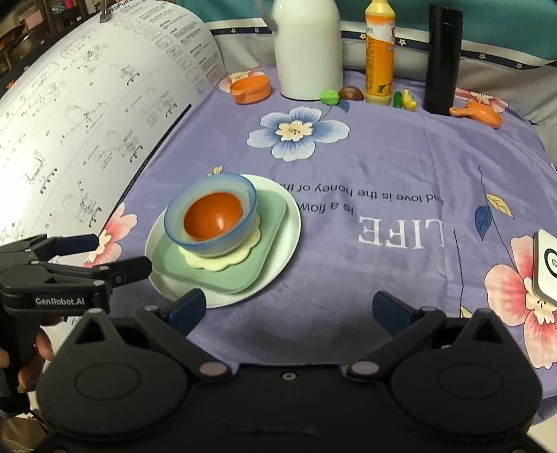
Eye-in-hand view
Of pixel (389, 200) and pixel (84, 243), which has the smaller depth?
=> Pixel (84, 243)
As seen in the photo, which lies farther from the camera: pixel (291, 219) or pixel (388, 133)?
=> Pixel (388, 133)
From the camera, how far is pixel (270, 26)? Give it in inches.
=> 15.0 inches
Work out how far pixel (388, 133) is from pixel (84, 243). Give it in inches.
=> 18.3 inches
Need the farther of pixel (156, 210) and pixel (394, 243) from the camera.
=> Pixel (156, 210)
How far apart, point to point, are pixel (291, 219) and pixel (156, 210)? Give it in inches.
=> 8.5 inches
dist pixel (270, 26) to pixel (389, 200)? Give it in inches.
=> 15.5 inches
